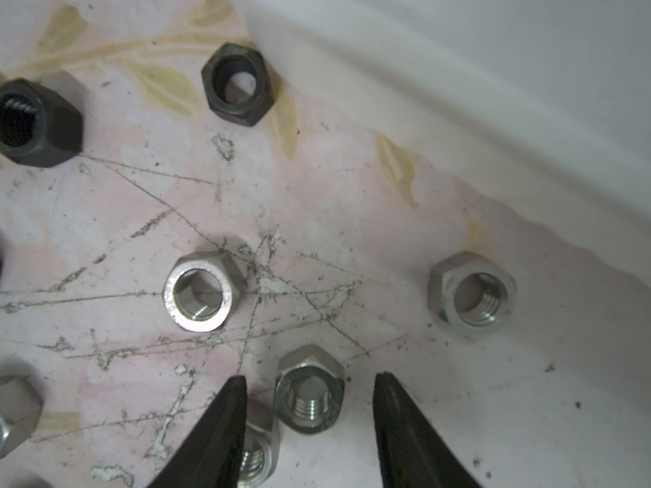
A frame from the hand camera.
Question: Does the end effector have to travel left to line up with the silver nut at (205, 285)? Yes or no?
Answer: yes

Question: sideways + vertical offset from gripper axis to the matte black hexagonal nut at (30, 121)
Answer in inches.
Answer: left by 3.9 inches, up by 2.9 inches

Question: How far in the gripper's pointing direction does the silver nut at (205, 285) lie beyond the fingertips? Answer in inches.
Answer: 0.9 inches

